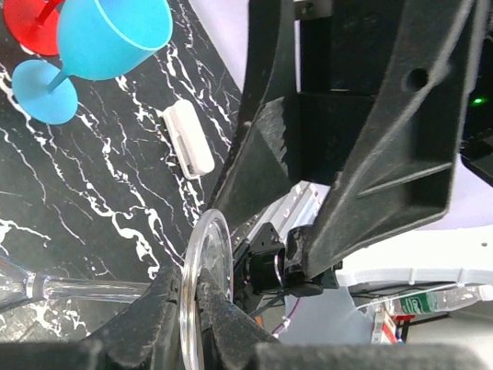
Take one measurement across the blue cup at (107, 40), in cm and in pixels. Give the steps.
Real size ≈ 9.5 cm
Edge pixels: (58, 40), (169, 40)
Size in pixels = 169 − 58 = 111 px
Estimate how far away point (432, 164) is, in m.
0.165
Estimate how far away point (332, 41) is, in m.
0.185
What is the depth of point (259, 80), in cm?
18.7
